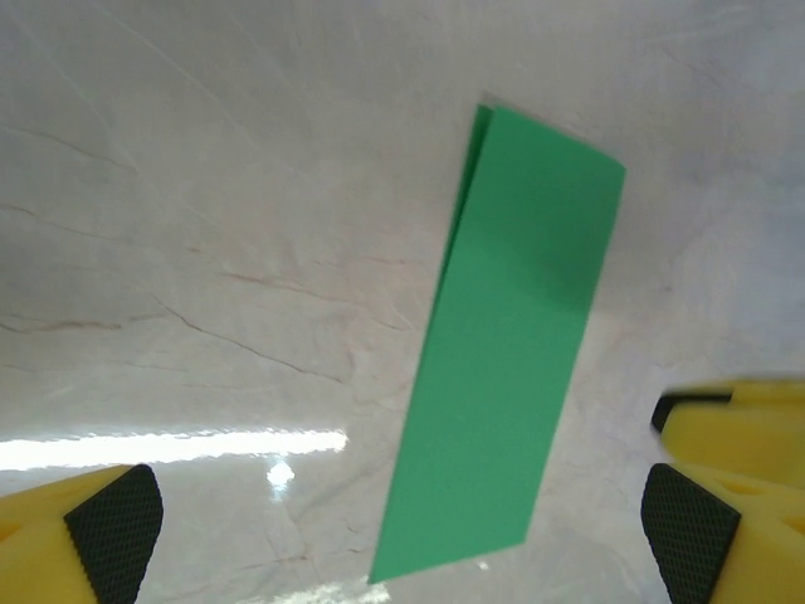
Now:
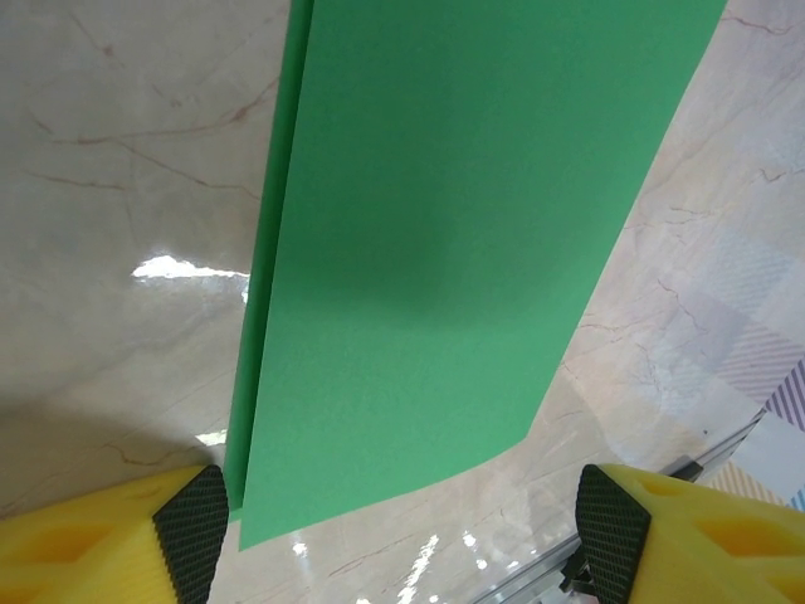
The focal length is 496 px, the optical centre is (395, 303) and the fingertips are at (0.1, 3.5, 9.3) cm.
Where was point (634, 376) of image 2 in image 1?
[612, 504]
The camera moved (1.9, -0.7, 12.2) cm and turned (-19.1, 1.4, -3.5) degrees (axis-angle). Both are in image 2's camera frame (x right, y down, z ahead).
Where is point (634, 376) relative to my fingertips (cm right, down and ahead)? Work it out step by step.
In image 1: (612, 504)
Lens distortion: small
Without the rotation = (612, 504) rotated by (19.1, -1.4, 3.5) degrees = (575, 339)
Shift in x = 575 - 634 = -59 px
Pixels from centre = 575 - 395 = 180 px
Depth = (focal length * move right - pixels from centre * move ahead) / shift = (496 * 1.9 - 180 * 12.2) / (-59) = (942.4 - 2196) / (-59) = -1253.6 / (-59) = 21.2 cm
Right of the camera = (x - centre x) * depth / focal length = (634 - 395) * 21.2 / 496 = 10.2 cm
Down from the camera = (y - centre y) * depth / focal length = (376 - 303) * 21.2 / 496 = 3.1 cm
From the fingertips = (right, down, depth) - fingertips = (10.2, 3.1, 21.2) - (0.1, 3.5, 9.3) = (10.1, -0.4, 11.9) cm
Between the fingers? no
